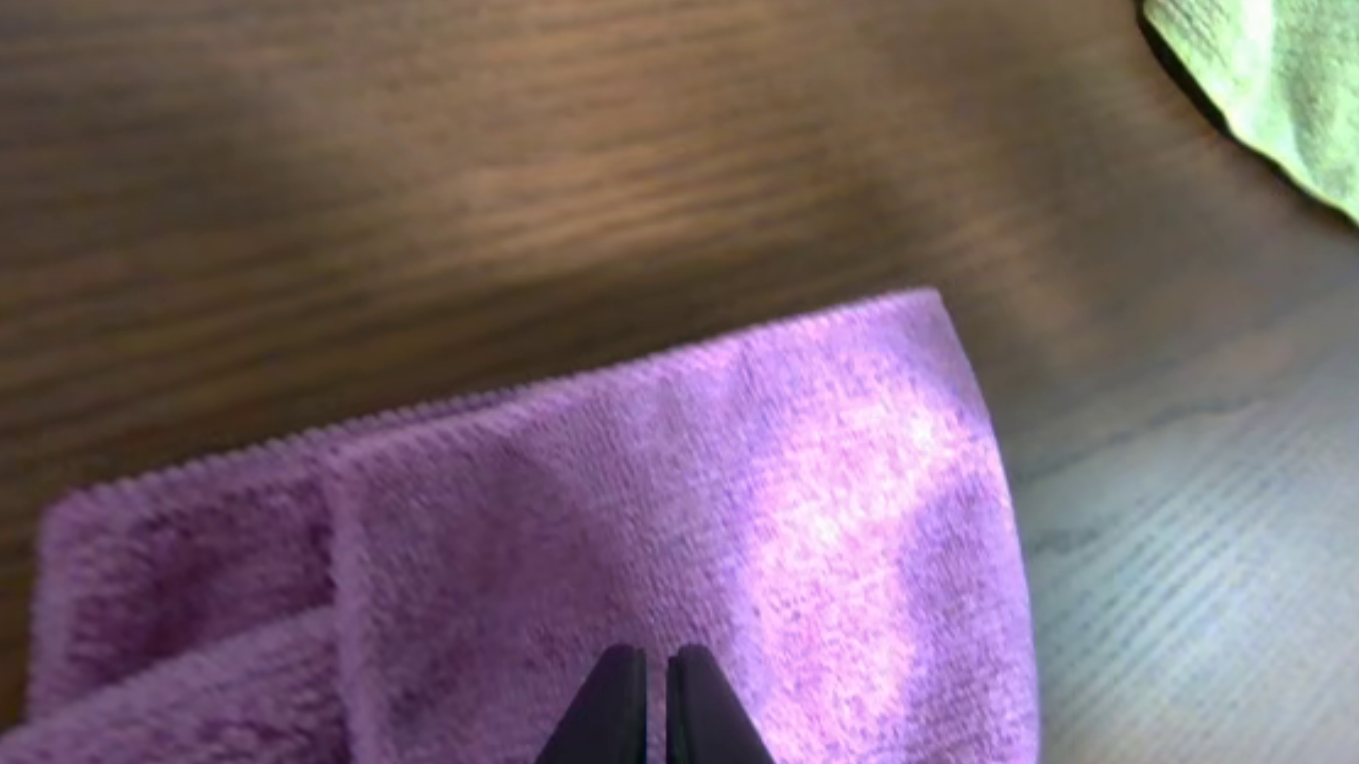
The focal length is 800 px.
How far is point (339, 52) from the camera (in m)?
0.143
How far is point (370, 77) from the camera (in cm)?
14.4
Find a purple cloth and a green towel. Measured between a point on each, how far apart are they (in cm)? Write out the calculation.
Purple cloth: at (304, 718), depth ≈ 8.9 cm
Green towel: at (1294, 35), depth ≈ 27.9 cm
Offset in the image plane ≈ 31.5 cm
Depth offset = 27.9 - 8.9 = 19.0 cm
Total distance = sqrt(offset in the image plane^2 + depth offset^2) = sqrt(31.5^2 + 19.0^2) = 36.8 cm
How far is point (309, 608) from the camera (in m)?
0.107
